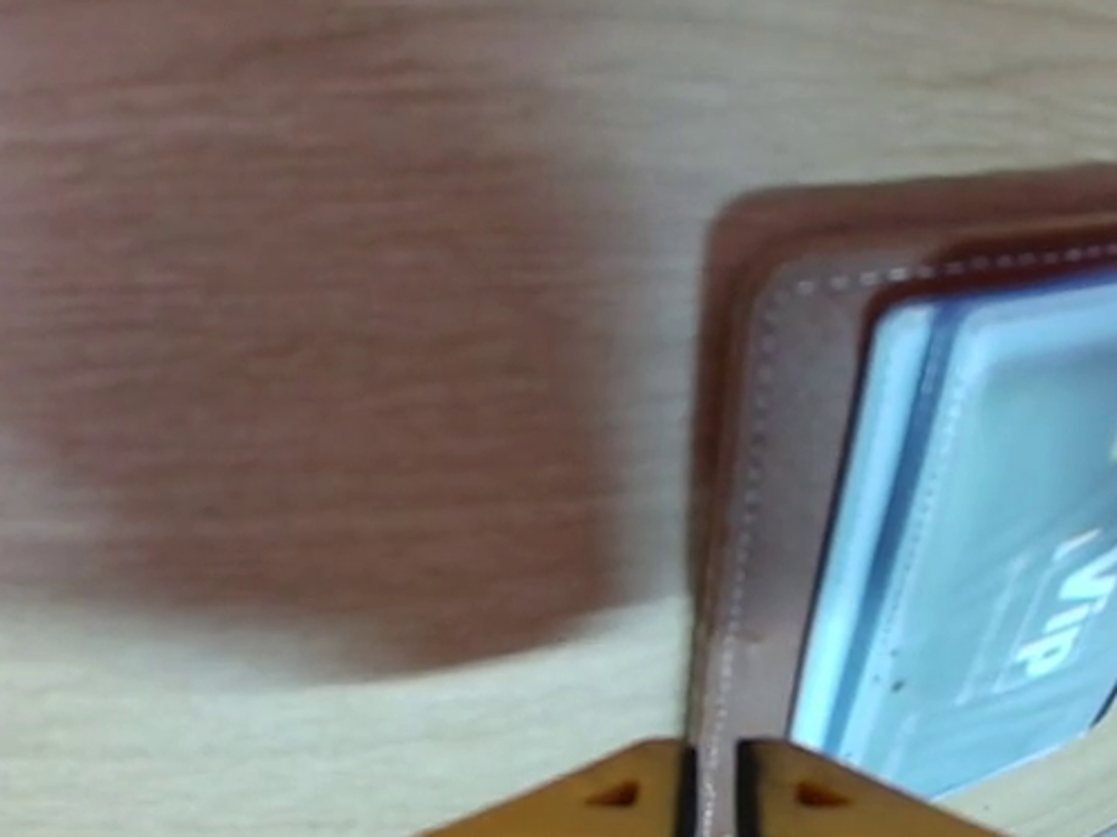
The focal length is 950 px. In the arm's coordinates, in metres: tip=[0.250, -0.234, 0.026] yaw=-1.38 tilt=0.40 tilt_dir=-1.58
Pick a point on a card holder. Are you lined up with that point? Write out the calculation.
Card holder: pixel (813, 294)
Spot straight below the gripper: (654, 642)
Offset right in the image ≈ 0.015 m
Offset up in the image ≈ 0.045 m
Image right, in the arm's axes = (cos(yaw), sin(yaw)) = (cos(-1.38), sin(-1.38)) = (0.190, -0.982)
Image up, in the arm's axes = (-sin(yaw), cos(yaw)) = (0.982, 0.190)
Move = offset right * image right + offset up * image up = 0.015 * (0.190, -0.982) + 0.045 * (0.982, 0.190) = (0.047, -0.006) m
New position = tip + move = (0.250, -0.234) + (0.047, -0.006) = (0.297, -0.240) m
Length of the move = sqrt(0.047^2 + (-0.006)^2) = 0.047 m
Lined up (within 0.02 m)? 0.047 >= 0.02, so no
